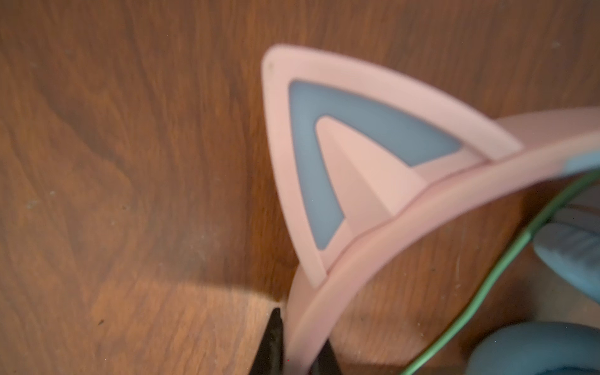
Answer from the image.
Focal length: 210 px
Q: So how far away from us is the spot at pixel (183, 236) in this picture in m?
A: 0.088 meters.
Q: Work out which of the spot at pixel (451, 13) and the spot at pixel (76, 350) is closer to the camera.
A: The spot at pixel (451, 13).
Q: If I'm looking through this camera, how far away is the spot at pixel (61, 78) in m?
A: 0.069 meters.
Q: Determine the distance from the spot at pixel (61, 78) to the spot at pixel (173, 178). Report lengths in m.
A: 0.044 meters.
Q: If you measured straight from the spot at pixel (451, 13) to the spot at pixel (488, 21) with a ruler, what would you get in m?
A: 0.014 meters.
